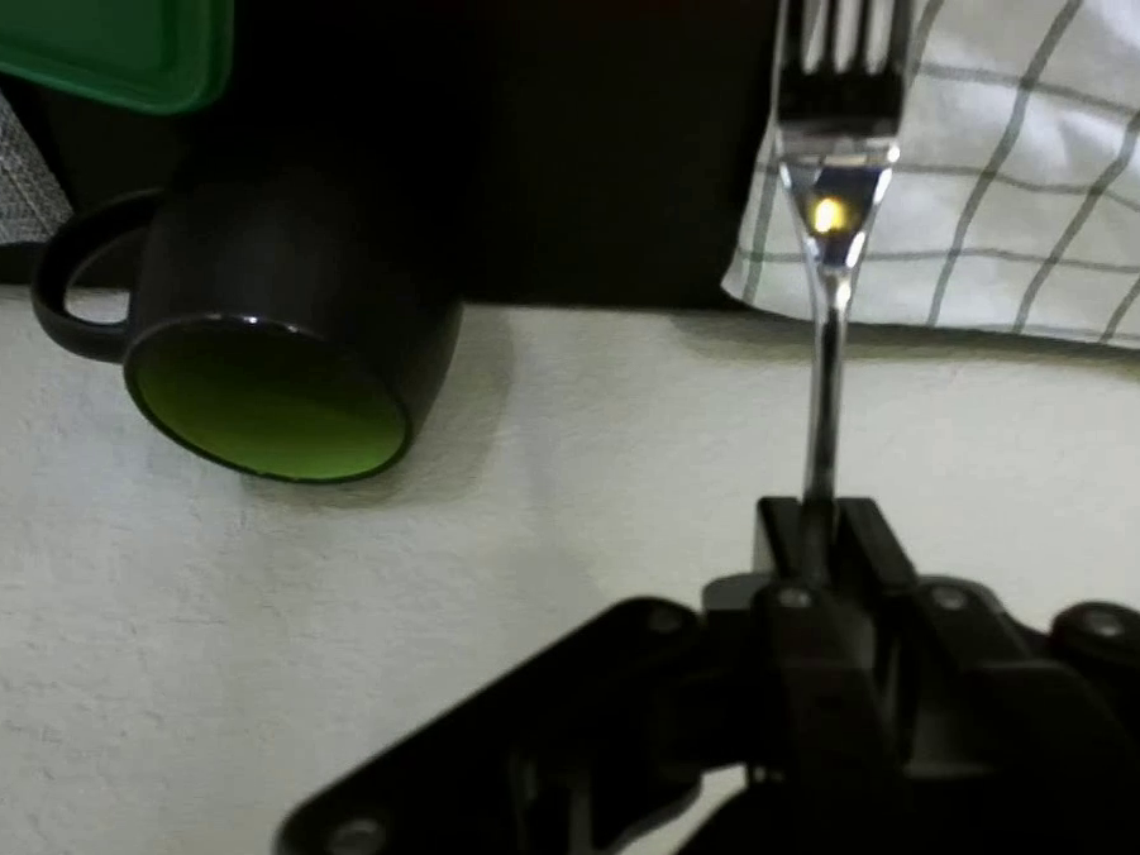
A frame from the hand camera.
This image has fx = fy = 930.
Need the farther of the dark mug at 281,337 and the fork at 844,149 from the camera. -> The dark mug.
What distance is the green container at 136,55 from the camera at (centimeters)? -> 27 cm.
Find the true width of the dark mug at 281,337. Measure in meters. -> 0.14 m.
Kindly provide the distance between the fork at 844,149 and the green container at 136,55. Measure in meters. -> 0.23 m.
